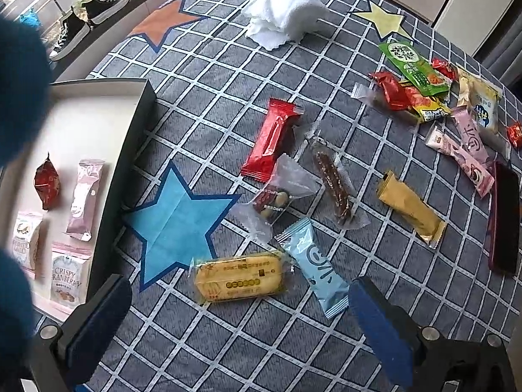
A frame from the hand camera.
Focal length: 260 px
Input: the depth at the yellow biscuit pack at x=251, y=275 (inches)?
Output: 8.5
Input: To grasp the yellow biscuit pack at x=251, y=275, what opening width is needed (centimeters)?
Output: 3.7
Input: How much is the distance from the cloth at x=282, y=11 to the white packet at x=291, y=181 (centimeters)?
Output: 22.3
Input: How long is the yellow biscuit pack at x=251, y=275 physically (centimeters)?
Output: 7.8
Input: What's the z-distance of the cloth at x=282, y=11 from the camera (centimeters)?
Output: 26.2
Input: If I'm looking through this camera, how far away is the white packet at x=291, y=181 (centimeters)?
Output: 22.8
